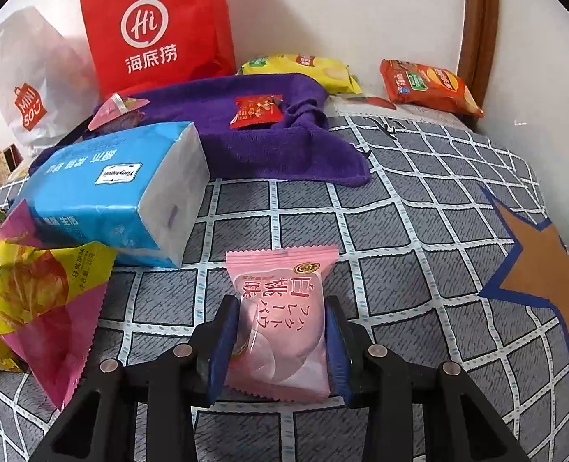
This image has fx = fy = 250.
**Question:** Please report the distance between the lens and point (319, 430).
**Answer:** about 79 millimetres

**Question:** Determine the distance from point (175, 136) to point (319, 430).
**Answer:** about 167 millimetres

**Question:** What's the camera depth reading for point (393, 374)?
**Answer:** about 62 millimetres

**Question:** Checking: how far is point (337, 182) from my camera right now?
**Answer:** about 184 millimetres

